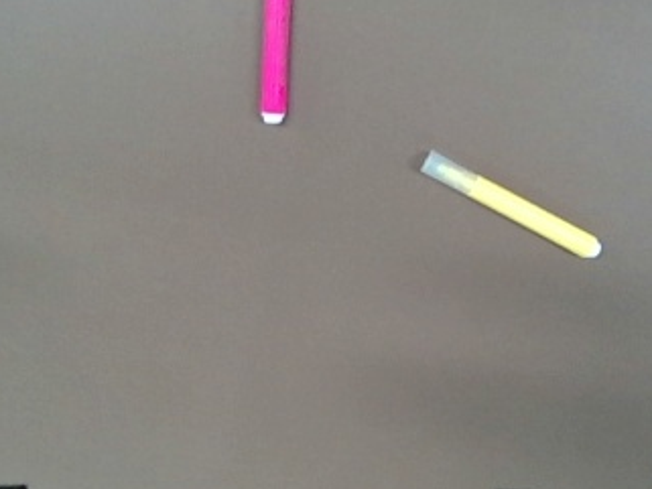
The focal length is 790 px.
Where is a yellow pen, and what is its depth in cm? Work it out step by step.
Position in the image: (437, 169)
Opposite edges: (424, 160), (598, 252)
Size in pixels = √((598 − 424)² + (252 − 160)²) = 197 px
Real size ≈ 13.4 cm
Distance from the camera = focal length × real size ÷ size in pixels = 790 × 13.4 ÷ 197 = 53.7 cm
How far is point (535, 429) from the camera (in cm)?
56.1
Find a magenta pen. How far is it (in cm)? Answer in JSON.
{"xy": [275, 43], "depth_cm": 50.1}
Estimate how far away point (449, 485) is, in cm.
57.2
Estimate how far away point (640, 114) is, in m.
0.512
